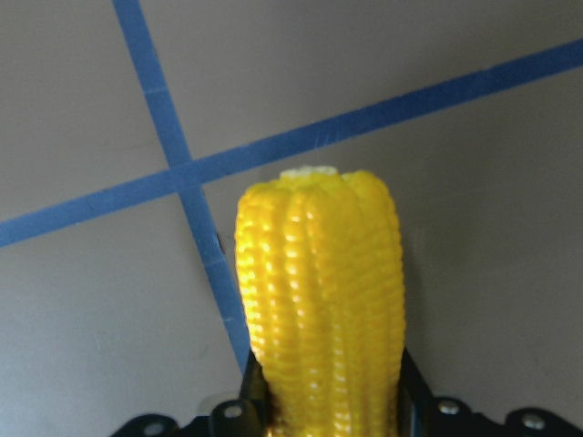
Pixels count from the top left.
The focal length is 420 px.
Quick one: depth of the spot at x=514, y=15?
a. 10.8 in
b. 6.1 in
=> b
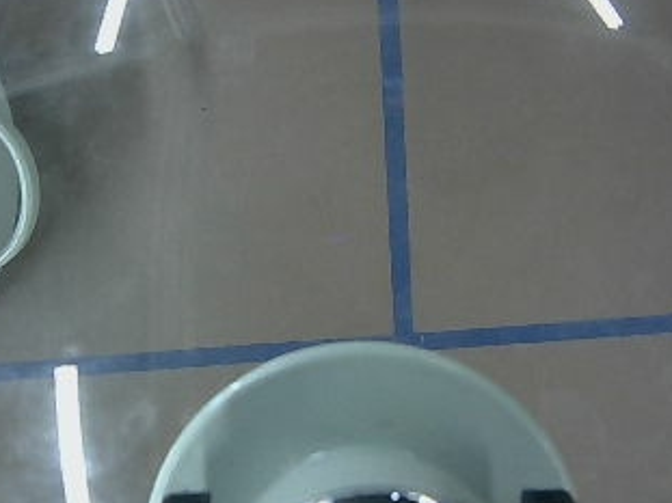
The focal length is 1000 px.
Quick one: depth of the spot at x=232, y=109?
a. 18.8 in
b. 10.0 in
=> a
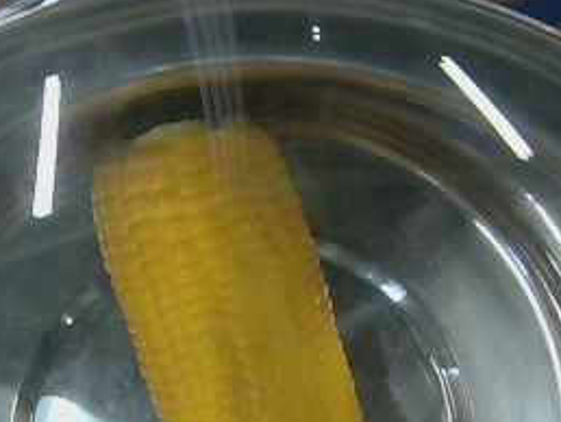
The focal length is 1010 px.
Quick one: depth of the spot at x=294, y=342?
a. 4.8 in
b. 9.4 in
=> b
